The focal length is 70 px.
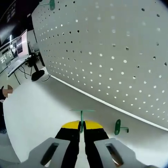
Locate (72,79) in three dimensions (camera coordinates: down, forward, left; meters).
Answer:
(-0.017, 0.264, 0.042)

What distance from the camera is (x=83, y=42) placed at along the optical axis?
0.473ft

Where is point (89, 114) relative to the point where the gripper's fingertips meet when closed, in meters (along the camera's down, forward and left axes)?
(0.031, 0.081, -0.010)

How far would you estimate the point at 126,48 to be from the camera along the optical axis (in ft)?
0.324

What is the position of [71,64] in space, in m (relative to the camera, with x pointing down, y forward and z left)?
(-0.060, 0.215, 0.037)

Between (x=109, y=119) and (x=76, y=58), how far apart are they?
192 millimetres

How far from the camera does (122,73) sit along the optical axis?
134 mm

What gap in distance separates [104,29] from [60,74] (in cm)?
24.3

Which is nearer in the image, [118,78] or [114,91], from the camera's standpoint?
[118,78]

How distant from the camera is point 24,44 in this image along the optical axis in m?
0.408

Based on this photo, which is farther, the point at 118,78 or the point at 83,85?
the point at 83,85

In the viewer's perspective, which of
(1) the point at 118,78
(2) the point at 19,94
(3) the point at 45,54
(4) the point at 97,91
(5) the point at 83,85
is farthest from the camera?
(2) the point at 19,94

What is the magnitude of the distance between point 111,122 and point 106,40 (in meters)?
0.203

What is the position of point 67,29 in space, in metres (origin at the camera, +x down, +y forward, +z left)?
(-0.132, 0.141, 0.038)

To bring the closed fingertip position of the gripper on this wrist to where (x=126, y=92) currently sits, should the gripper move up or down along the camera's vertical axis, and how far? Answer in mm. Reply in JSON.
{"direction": "up", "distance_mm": 40}

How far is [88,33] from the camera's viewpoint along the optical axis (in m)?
0.123

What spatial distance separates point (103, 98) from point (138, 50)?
0.547 feet

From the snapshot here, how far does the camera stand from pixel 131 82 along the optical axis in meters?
0.130

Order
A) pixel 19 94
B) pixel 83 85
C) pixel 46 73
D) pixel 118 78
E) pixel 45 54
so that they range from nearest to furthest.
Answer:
pixel 118 78 < pixel 83 85 < pixel 45 54 < pixel 19 94 < pixel 46 73

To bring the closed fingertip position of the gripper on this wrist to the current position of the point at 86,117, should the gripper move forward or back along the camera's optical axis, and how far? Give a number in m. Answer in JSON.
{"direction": "forward", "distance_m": 0.075}

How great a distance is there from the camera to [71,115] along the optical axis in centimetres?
21.0

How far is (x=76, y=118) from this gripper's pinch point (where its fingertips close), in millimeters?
91

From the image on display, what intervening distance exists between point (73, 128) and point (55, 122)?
0.498 ft

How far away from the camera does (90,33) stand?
120 mm

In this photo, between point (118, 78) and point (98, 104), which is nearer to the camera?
point (118, 78)

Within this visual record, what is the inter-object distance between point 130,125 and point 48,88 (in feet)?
1.144

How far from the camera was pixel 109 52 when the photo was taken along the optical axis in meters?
0.126
